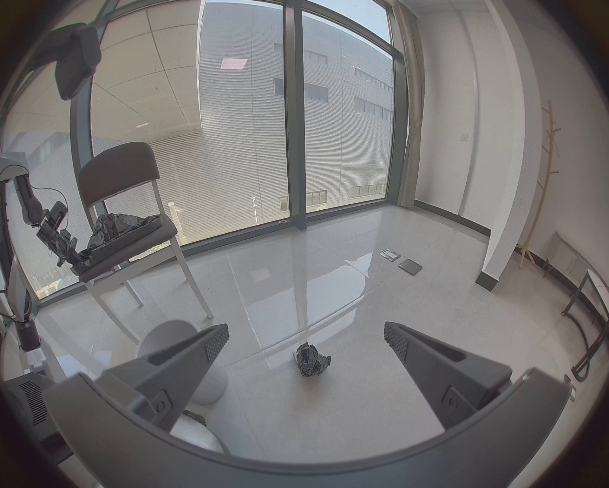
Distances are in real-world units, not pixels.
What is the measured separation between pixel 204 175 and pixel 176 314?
901 millimetres

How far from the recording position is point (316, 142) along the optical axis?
1305 millimetres

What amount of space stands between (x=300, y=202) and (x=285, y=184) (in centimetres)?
21.9

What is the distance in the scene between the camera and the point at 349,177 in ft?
5.486

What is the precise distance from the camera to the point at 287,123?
109.8cm

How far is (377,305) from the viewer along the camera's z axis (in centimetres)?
71.9

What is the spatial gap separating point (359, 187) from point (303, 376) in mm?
1865

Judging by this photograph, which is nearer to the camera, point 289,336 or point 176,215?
point 289,336

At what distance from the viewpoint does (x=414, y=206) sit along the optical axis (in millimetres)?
2087

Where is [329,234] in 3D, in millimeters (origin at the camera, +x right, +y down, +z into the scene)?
(212, -82, 1353)

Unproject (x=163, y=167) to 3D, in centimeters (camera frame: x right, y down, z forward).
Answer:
(-93.0, -51.0, 81.7)

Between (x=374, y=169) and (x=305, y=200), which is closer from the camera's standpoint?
(x=305, y=200)

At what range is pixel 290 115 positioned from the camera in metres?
1.032

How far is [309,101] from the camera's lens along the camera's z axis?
1.098m

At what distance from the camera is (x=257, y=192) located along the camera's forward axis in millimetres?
1258

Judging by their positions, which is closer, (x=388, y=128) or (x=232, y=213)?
(x=232, y=213)

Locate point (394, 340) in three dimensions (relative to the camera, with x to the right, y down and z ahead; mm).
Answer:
(54, 57, 82)

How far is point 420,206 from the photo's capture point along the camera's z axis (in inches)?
79.62

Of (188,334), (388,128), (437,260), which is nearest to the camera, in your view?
(188,334)

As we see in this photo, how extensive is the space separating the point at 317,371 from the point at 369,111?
219.2 centimetres

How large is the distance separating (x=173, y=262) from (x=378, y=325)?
1366 millimetres

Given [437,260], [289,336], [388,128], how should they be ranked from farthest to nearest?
[388,128]
[437,260]
[289,336]

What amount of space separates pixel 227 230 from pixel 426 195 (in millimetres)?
2472
